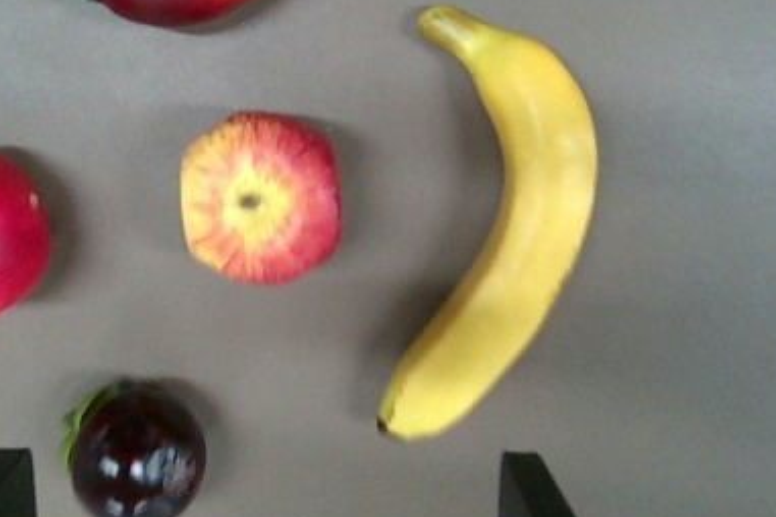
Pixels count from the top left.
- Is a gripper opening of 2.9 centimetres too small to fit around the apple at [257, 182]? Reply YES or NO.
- YES
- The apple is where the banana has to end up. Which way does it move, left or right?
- left
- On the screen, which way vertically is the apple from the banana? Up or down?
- up
